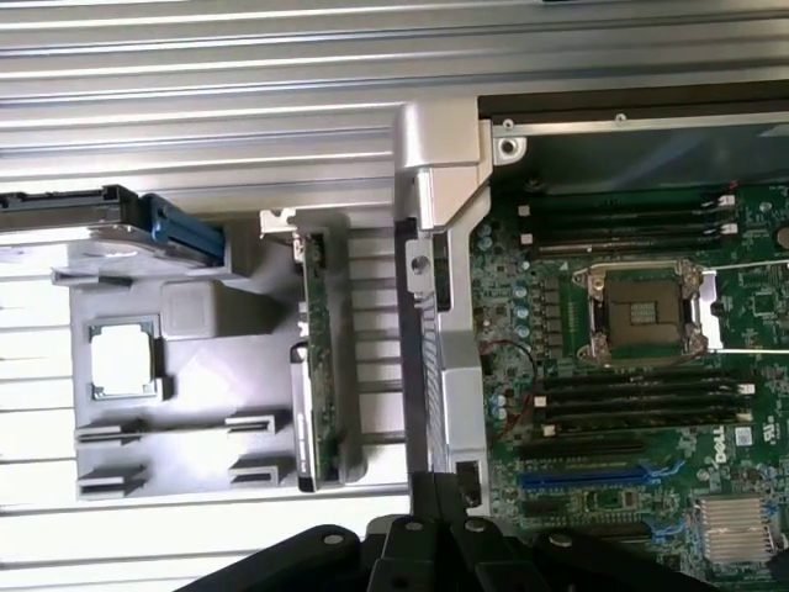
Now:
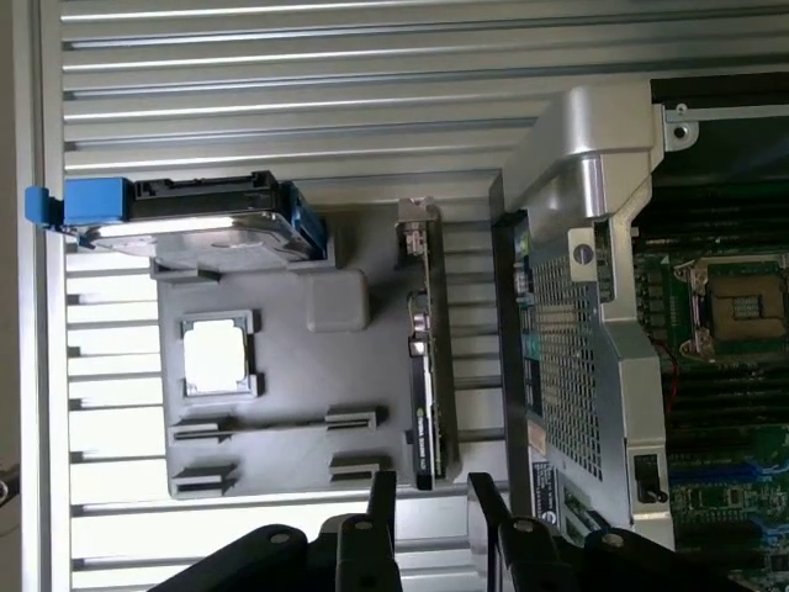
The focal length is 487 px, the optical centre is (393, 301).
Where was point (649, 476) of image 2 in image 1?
[469, 482]
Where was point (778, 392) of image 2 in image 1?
[672, 396]
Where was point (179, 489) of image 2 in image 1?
[82, 490]
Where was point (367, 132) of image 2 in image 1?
[276, 140]
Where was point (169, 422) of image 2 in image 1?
[78, 424]
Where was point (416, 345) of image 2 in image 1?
[298, 351]
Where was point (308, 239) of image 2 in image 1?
[194, 248]
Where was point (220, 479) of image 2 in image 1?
[122, 480]
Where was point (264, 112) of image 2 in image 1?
[176, 121]
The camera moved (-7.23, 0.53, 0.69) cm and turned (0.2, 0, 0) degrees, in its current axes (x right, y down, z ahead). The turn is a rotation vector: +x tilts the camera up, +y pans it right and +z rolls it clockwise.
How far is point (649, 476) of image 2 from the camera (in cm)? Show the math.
Match in image 1: (469, 482)
Lens distortion: small
Corrected for the turn = (469, 482) rotated by (-0.2, 0, 0) degrees = (469, 484)
Disparity in x = 469 - 649 = -180 px
Pixels from centre = 469 - 393 = 76 px
Depth = (focal length * move right - pixels from centre * move ahead) / disparity = (487 * (-7.23) - 76 * 0.69) / (-180) = (-3521.01 - 52.44) / (-180) = -3573.45 / (-180) = 19.9 cm
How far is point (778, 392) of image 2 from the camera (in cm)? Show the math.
Match in image 1: (672, 396)
Lens distortion: small
Corrected for the turn = (672, 396) rotated by (-0.2, 0, 0) degrees = (672, 398)
Disparity in x = 672 - 778 = -106 px
Pixels from centre = 672 - 393 = 279 px
Depth = (focal length * move right - pixels from centre * move ahead) / disparity = (487 * (-7.23) - 279 * 0.69) / (-106) = (-3521.01 - 192.51) / (-106) = -3713.52 / (-106) = 35.0 cm
